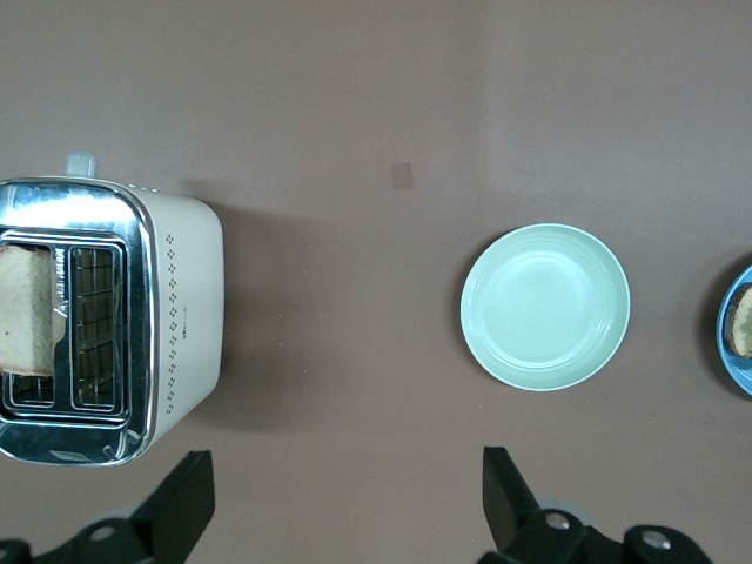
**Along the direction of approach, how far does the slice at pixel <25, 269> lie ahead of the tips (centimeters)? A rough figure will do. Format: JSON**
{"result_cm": 21}

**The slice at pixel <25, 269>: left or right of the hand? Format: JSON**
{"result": "left"}

